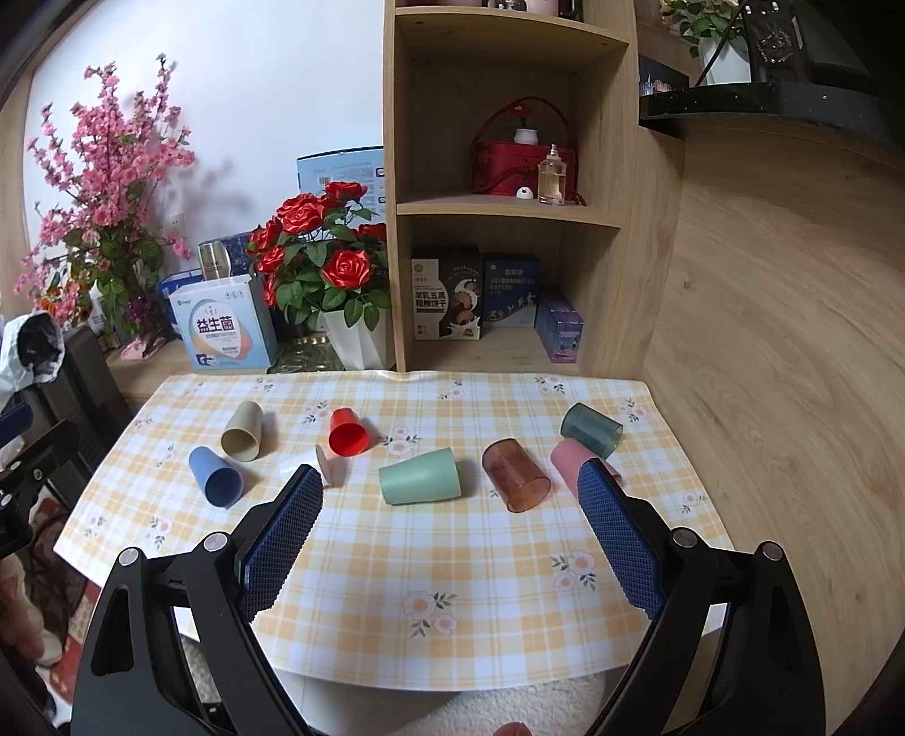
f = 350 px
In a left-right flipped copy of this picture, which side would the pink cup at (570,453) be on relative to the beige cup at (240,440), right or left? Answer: left
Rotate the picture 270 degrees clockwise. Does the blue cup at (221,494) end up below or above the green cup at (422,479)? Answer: below
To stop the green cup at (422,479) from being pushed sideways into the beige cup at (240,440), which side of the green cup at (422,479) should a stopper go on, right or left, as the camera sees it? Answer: left
